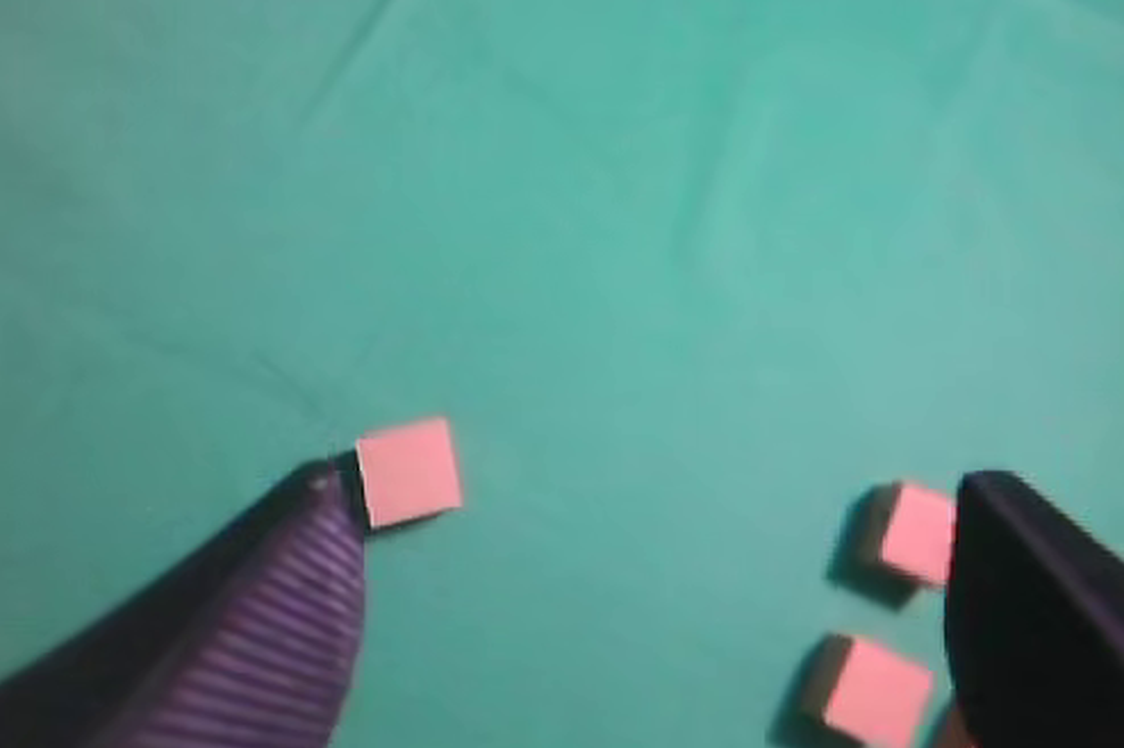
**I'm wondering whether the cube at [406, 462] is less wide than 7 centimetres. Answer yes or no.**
yes

